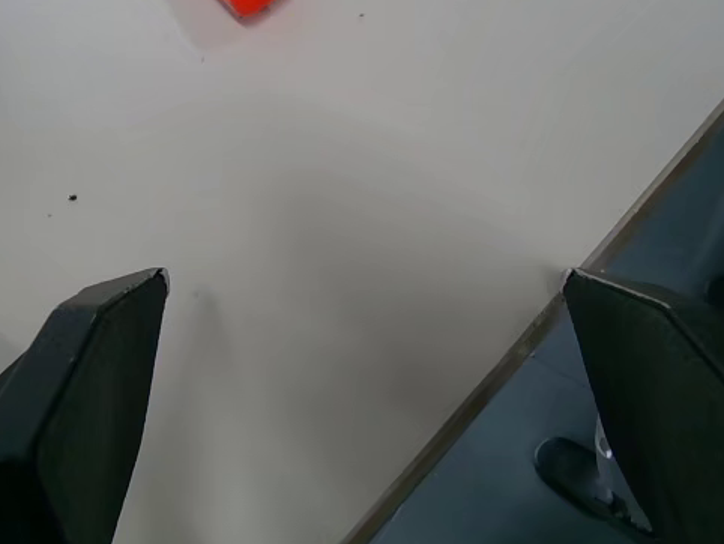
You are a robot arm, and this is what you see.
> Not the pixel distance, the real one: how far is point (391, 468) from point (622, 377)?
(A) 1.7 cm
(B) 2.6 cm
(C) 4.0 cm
(C)
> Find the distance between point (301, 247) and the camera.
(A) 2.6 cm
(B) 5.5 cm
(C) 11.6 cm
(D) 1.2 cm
(C)
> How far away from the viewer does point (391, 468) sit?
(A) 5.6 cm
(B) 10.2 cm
(B)
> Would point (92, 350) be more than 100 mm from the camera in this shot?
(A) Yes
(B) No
(B)
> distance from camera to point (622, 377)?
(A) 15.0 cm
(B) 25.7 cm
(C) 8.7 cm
(C)
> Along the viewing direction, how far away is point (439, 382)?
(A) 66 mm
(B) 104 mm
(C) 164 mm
(B)
